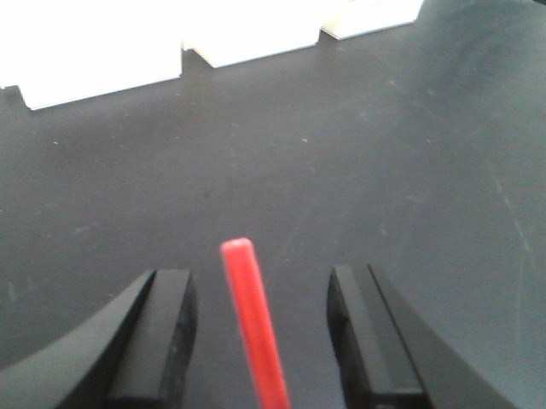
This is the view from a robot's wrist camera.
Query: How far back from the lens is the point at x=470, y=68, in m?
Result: 0.443 m
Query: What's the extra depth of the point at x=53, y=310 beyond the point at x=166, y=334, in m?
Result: 0.126 m
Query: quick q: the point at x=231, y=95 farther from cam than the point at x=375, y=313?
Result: Yes
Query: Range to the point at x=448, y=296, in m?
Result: 0.231 m
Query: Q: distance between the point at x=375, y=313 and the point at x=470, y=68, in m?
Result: 0.428 m
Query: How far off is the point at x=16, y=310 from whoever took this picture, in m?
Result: 0.210 m
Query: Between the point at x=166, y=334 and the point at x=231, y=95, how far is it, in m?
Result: 0.311 m
